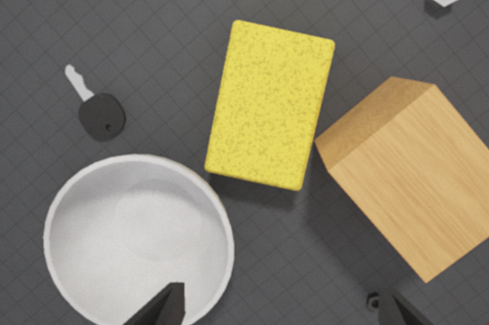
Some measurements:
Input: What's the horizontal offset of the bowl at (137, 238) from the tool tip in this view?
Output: 9.3 centimetres left
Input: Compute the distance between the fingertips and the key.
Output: 18.3 centimetres
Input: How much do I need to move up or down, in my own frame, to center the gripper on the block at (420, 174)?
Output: 1.0 centimetres up
